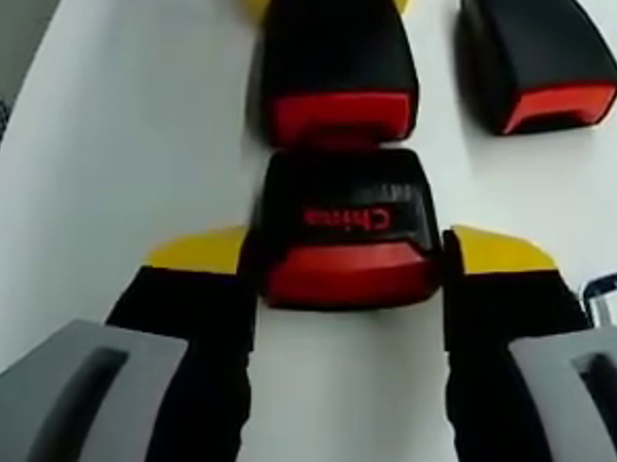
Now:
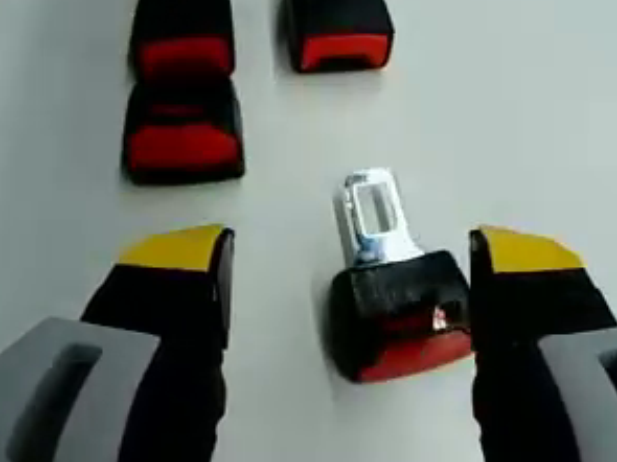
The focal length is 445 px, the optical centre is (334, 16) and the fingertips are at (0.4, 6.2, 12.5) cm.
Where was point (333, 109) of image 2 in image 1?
[541, 182]
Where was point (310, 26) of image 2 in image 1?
[517, 75]
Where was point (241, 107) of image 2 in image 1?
[431, 193]
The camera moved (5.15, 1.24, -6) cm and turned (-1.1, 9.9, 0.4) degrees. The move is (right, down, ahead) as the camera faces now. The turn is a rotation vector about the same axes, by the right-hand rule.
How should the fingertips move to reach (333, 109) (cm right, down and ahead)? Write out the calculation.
Same point in image 1: (541, 182)
Lens distortion: too large to triangulate
Depth ≈ 21.7 cm
Right of the camera = (x - centre x) * depth / focal length = (333 - 334) * 21.7 / 445 = 0.0 cm
Down from the camera = (y - centre y) * depth / focal length = (109 - 16) * 21.7 / 445 = 4.5 cm
From the fingertips = (right, down, depth) - fingertips = (0.0, 4.5, 21.7) - (0.4, 6.2, 12.5) = (-0.4, -1.7, 9.2) cm
Between the fingers? no
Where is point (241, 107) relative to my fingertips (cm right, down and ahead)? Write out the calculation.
Same point in image 1: (431, 193)
Lens distortion: noticeable, but triangulation still works here
Without the rotation = (431, 193) rotated by (1.1, -9.9, -0.4) degrees = (353, 179)
Disparity in x = 353 - 241 = 112 px
Pixels from centre = 353 - 334 = 19 px
Depth = (focal length * move right - pixels from centre * move ahead) / disparity = (445 * 5.15 - 19 * (-6)) / 112 = (2291.75 - (-114)) / 112 = 2405.75 / 112 = 21.5 cm
Right of the camera ≈ -4.6 cm
Down from the camera ≈ 4.5 cm
From the fingertips = (right, down, depth) - fingertips = (-4.6, 4.5, 21.5) - (0.4, 6.2, 12.5) = (-5.0, -1.7, 9.0) cm
Between the fingers? no
